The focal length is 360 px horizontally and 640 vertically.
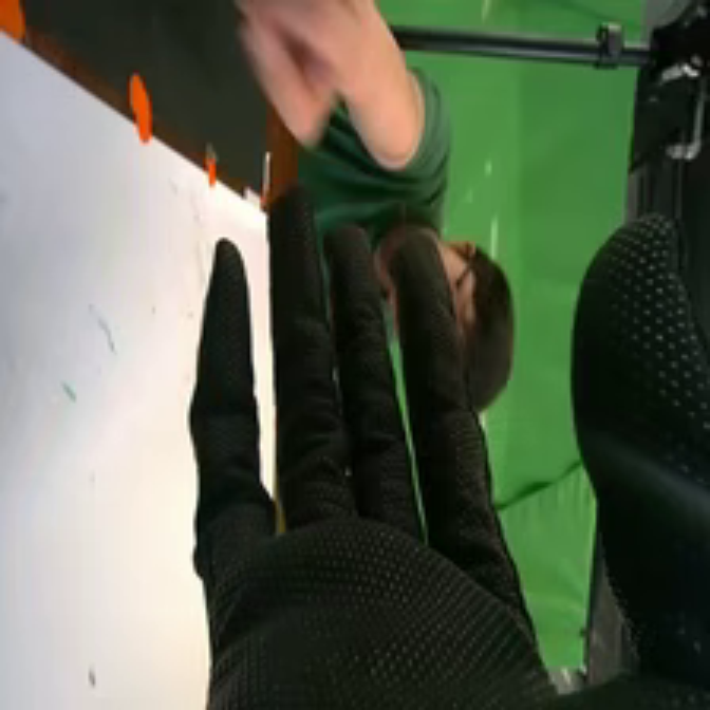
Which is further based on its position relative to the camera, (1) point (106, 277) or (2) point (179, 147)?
(2) point (179, 147)

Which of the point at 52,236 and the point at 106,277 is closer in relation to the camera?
the point at 52,236

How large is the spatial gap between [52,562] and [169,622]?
115 millimetres

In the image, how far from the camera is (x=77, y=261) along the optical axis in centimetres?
17.4

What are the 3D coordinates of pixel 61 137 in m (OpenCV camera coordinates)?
(-0.136, -0.055, 0.163)

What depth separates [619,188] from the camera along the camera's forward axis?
4.303 feet

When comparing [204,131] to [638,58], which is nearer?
[204,131]

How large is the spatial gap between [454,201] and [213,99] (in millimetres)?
1194

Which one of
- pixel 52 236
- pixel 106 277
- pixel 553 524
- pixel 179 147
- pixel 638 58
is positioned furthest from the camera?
pixel 553 524

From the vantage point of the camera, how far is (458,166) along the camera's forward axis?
4.449 ft

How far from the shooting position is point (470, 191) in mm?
1361

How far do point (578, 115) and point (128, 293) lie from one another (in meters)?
1.530

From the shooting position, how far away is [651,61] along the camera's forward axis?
483 mm

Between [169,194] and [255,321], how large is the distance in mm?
169

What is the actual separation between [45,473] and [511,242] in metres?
1.428

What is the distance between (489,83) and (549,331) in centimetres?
57.1

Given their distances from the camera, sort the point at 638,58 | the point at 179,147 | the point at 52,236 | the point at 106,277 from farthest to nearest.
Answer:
the point at 638,58 → the point at 179,147 → the point at 106,277 → the point at 52,236

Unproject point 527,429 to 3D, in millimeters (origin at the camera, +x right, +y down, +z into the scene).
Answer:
(643, 165, 1356)

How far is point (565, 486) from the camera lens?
126.0 cm

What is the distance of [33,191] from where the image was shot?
15.1 centimetres

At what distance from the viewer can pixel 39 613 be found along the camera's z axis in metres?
0.164

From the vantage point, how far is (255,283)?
400 millimetres

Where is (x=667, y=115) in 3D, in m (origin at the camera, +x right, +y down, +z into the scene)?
(1.816, -0.784, 2.090)
